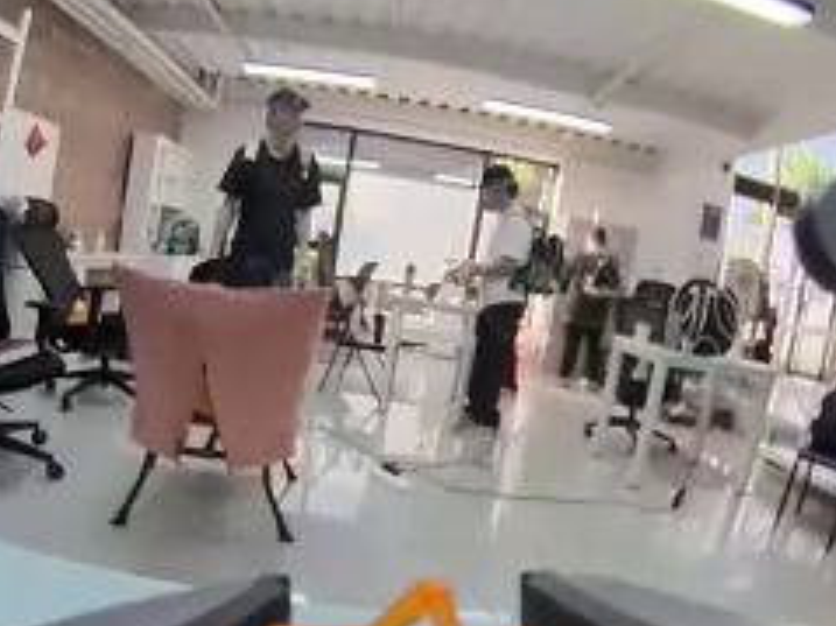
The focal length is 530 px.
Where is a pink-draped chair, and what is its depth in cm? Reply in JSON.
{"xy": [225, 368], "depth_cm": 146.0}
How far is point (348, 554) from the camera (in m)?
1.67
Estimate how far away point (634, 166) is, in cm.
452.3
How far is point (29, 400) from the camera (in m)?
2.39
